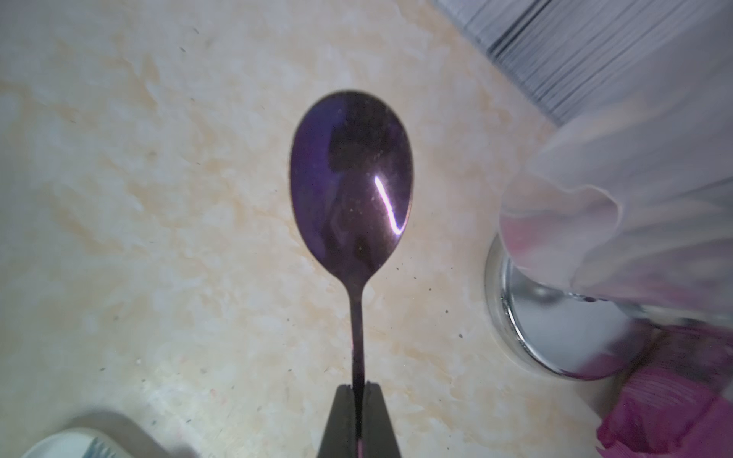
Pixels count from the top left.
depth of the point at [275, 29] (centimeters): 22.3
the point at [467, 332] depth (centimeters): 21.5
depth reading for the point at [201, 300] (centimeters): 20.0
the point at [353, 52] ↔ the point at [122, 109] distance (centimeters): 19.5
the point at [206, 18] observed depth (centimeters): 21.8
